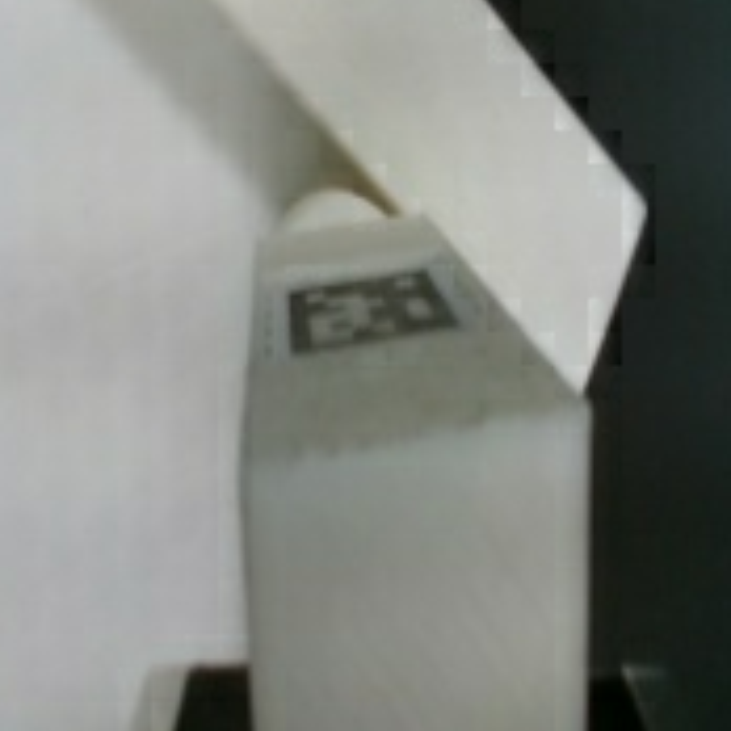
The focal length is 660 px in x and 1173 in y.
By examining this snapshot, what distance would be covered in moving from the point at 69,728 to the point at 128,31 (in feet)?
0.292

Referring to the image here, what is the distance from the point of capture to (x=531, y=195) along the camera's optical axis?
129mm

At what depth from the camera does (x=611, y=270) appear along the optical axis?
133 millimetres

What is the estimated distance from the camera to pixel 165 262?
0.145m

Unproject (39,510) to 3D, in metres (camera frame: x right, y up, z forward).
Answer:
(-0.072, -0.018, 0.147)

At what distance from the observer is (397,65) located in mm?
123

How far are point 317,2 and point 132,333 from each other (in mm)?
60

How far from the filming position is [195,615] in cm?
15.4

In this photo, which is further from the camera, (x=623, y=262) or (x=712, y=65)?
(x=712, y=65)

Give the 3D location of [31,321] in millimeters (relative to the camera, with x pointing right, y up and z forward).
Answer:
(-72, 5, 142)

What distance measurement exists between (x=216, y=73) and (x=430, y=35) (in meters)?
0.048

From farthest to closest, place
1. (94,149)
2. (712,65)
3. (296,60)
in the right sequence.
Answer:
1. (712,65)
2. (94,149)
3. (296,60)

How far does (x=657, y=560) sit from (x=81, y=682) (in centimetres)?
14.2

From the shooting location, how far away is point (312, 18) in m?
0.120

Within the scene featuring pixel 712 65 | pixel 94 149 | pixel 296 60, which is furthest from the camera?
pixel 712 65

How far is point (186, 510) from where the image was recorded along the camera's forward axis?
0.496ft

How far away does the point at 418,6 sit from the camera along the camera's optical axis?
0.122 metres

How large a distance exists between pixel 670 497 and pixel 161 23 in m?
0.138

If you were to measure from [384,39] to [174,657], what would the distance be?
0.092 m

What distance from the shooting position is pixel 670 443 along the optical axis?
169mm

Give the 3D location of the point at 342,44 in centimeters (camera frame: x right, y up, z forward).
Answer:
(-0.4, 3.3, 12.1)

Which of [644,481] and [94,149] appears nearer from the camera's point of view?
[94,149]

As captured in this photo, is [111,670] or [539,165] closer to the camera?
[539,165]
